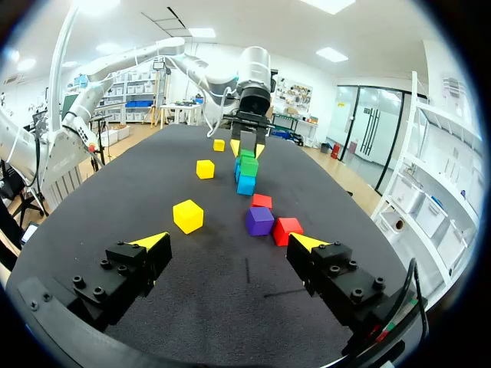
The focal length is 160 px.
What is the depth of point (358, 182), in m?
2.789
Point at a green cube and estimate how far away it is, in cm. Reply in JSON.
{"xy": [249, 165], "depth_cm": 30.7}
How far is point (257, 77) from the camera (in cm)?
36.7
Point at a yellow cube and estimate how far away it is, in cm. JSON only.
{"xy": [188, 214], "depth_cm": 19.7}
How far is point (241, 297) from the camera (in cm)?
13.6
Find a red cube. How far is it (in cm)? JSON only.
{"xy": [285, 226], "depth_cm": 20.6}
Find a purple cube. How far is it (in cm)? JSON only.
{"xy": [259, 220], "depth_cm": 21.1}
